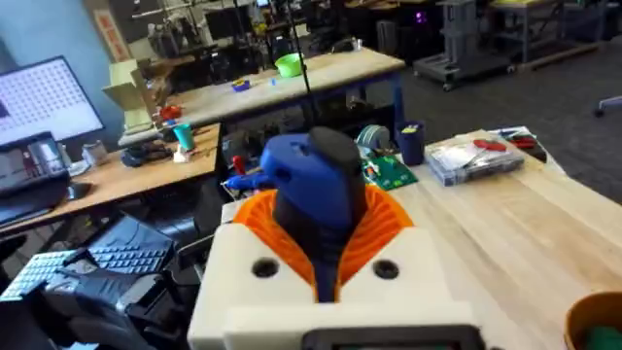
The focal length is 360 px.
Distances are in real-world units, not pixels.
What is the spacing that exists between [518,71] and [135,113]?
12.248 ft

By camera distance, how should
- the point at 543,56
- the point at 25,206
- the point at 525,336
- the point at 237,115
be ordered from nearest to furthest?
1. the point at 525,336
2. the point at 25,206
3. the point at 237,115
4. the point at 543,56

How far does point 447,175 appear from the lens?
3.002 ft

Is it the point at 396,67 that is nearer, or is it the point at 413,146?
the point at 413,146

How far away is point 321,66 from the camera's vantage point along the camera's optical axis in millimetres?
2474

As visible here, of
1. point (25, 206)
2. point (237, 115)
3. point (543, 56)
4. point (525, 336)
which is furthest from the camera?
point (543, 56)

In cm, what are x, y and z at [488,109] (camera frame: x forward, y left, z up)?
(314.6, -153.3, 53.7)

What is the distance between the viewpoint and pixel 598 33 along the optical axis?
3.922m

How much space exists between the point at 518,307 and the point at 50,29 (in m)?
3.058

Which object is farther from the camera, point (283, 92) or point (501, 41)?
point (501, 41)

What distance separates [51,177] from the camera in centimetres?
173.4

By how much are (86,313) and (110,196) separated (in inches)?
45.51

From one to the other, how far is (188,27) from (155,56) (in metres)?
0.491

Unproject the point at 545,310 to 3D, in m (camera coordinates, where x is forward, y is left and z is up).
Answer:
(0.539, -0.350, -0.214)

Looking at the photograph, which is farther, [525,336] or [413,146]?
[413,146]

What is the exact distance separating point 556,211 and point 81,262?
85.3 centimetres

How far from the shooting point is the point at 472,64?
3942 millimetres

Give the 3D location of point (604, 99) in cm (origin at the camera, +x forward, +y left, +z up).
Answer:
(287.1, -233.8, 57.0)

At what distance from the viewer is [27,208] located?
1.509 meters

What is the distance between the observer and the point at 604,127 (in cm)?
252.2

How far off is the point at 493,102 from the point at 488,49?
1534 millimetres

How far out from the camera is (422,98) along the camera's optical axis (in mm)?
3700

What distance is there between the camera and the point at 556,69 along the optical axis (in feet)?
11.975
